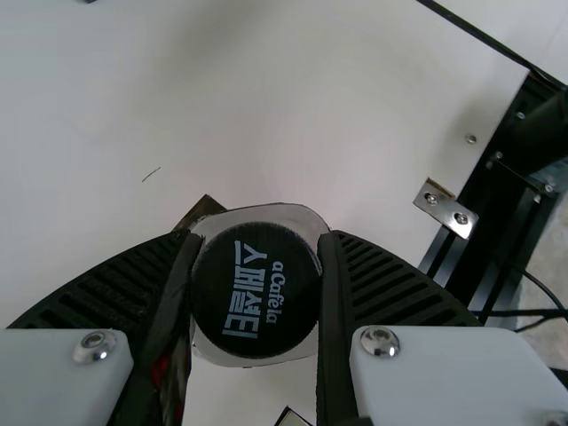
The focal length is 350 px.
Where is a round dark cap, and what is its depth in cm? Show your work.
Pixel: (255, 277)
Endpoints: (255, 223), (255, 358)
Span in pixels = 358 − 223 = 135 px
Physical span ≈ 3.8 cm
Distance = focal length × physical span / span in pixels = 350 × 3.8 / 135 = 9.9 cm
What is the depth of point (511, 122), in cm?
42.9
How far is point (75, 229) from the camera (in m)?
0.331
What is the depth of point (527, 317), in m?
0.361
